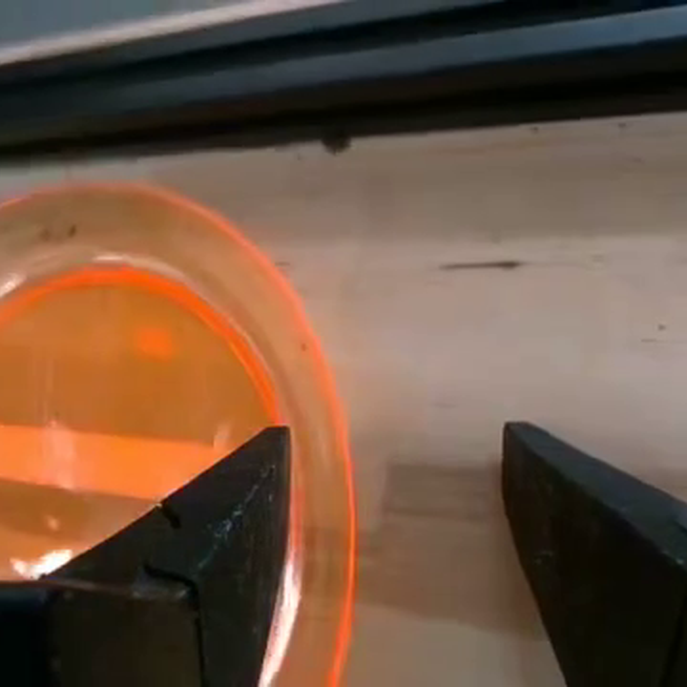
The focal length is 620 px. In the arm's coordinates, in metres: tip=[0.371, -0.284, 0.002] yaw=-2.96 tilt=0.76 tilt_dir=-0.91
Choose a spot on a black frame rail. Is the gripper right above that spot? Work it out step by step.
Black frame rail: pixel (489, 67)
Going straight down, the gripper lands at: (412, 451)
Gap right in the picture ≈ 0.021 m
Gap up in the picture ≈ 0.067 m
Picture right, in the arm's axes = (cos(yaw), sin(yaw)) = (cos(-2.96), sin(-2.96)) = (-0.984, -0.181)
Picture up, in the arm's axes = (-sin(yaw), cos(yaw)) = (0.181, -0.984)
Move = gap right × picture right + gap up × picture up = 0.021 × (-0.984, -0.181) + 0.067 × (0.181, -0.984) = (-0.009, -0.070) m
Goal = tip + move = (0.371, -0.284) + (-0.009, -0.070) = (0.362, -0.354) m
Distance to move = √((-0.009)² + (-0.070)²) = 0.071 m
Lined up (within 0.02 m)? 0.071 ≥ 0.02, so no
